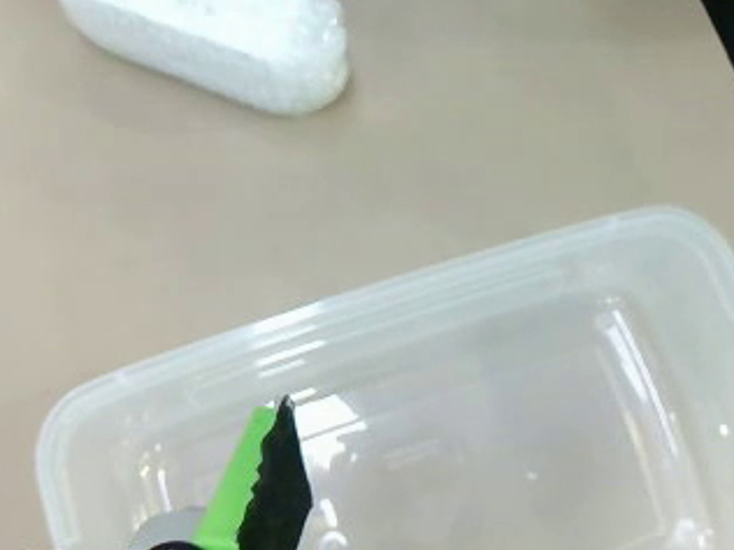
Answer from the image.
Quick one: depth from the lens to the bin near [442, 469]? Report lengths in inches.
17.5 inches.
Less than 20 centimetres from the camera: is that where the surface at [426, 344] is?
No.
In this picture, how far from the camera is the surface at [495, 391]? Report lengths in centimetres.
45.4 centimetres.
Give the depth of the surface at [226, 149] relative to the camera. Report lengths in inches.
19.0 inches.
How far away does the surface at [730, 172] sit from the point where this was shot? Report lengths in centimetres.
47.8 centimetres.
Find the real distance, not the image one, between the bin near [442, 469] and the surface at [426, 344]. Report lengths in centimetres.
6.9 centimetres.
